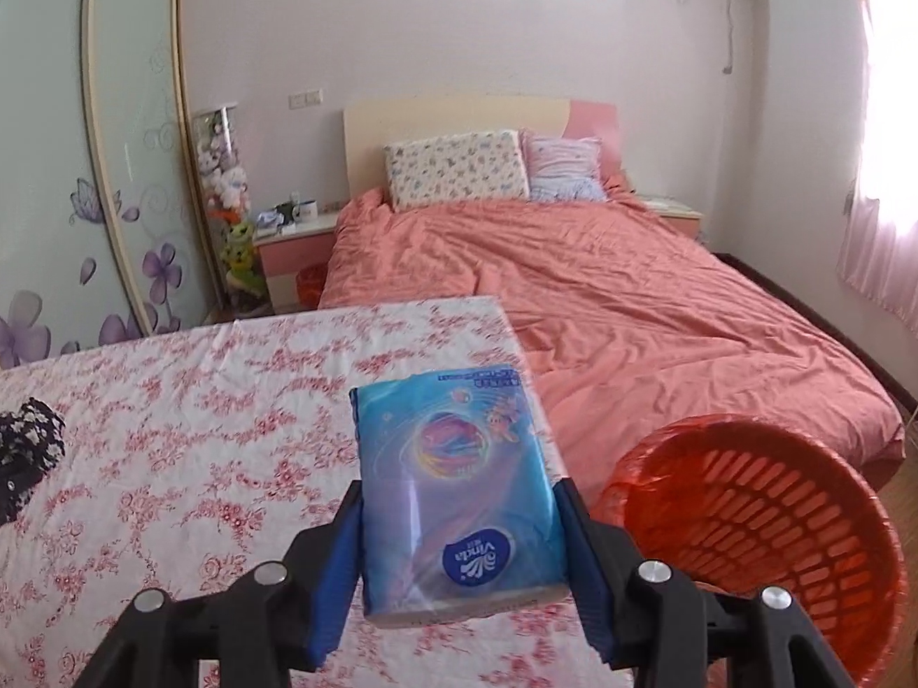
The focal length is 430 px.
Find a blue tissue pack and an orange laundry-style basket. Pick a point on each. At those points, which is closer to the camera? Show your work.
Blue tissue pack: at (460, 519), depth ≈ 10.5 cm
Orange laundry-style basket: at (744, 504), depth ≈ 36.6 cm
Compare the depths: 10.5 < 36.6
Answer: blue tissue pack
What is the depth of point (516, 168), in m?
1.95
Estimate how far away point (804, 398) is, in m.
0.72
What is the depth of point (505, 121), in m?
1.96
